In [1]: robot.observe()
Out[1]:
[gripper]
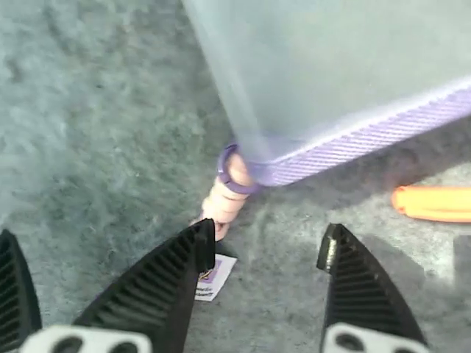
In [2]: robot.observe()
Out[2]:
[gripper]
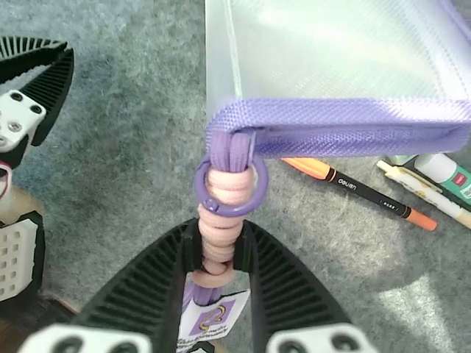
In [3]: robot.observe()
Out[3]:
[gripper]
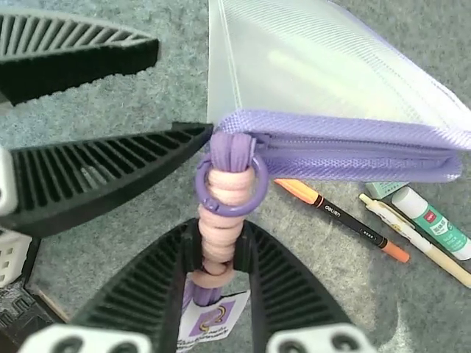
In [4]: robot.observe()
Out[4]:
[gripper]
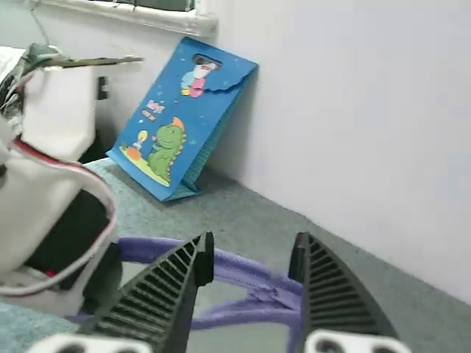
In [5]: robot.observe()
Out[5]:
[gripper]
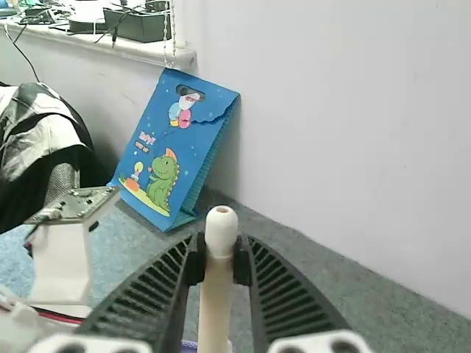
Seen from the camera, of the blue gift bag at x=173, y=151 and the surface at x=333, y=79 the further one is the blue gift bag at x=173, y=151.
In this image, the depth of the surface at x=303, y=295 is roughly 0.093 meters.
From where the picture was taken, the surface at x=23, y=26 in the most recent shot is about 1.179 meters away.
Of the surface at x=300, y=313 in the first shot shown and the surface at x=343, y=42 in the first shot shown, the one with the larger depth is the surface at x=300, y=313 in the first shot shown.
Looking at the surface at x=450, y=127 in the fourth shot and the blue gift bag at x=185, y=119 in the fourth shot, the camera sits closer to the surface at x=450, y=127 in the fourth shot.
